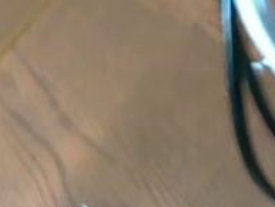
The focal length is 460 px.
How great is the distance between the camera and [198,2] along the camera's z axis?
1.928 feet

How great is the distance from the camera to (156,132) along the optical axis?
0.516 m

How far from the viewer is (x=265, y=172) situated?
1.307 feet

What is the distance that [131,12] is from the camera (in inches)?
26.60

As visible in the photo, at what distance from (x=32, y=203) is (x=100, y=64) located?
200 millimetres

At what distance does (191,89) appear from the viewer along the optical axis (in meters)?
0.514

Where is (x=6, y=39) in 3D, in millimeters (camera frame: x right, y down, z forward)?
(-227, -115, 874)

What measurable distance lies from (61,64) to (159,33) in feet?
0.603

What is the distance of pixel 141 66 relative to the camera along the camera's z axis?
59.3 cm

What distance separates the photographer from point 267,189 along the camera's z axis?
38.7cm

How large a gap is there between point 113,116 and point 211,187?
19.0cm

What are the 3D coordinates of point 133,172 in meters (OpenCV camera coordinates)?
(-0.002, 0.073, 0.508)

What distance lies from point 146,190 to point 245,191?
0.383 ft

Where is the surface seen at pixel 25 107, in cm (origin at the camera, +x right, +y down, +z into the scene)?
(-16.1, 0.6, 72.4)

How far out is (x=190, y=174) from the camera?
45.3 centimetres

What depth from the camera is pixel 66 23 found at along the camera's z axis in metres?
0.784
